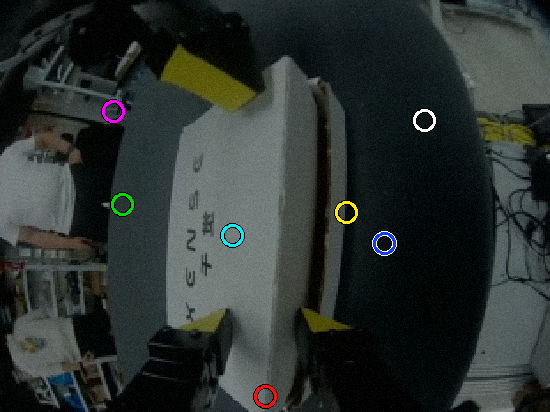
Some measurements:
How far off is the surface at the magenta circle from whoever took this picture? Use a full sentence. The distance between the lens and the surface at the magenta circle is 2248 mm.
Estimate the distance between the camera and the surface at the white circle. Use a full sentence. The surface at the white circle has a depth from the camera of 116 mm.
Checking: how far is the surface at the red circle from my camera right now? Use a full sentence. Seen from the camera, the surface at the red circle lies at a depth of 86 mm.
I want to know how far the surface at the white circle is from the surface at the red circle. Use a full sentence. The Euclidean distance from the surface at the white circle to the surface at the red circle measures 190 mm.
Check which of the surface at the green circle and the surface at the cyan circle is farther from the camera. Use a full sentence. Depth comparison of the surface at the green circle and the surface at the cyan circle: the farther is the surface at the green circle.
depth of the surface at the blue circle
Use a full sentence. The camera depth at the surface at the blue circle is 123 mm.
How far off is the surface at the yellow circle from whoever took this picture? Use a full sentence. Along the camera's viewing axis, the surface at the yellow circle is 140 mm out.
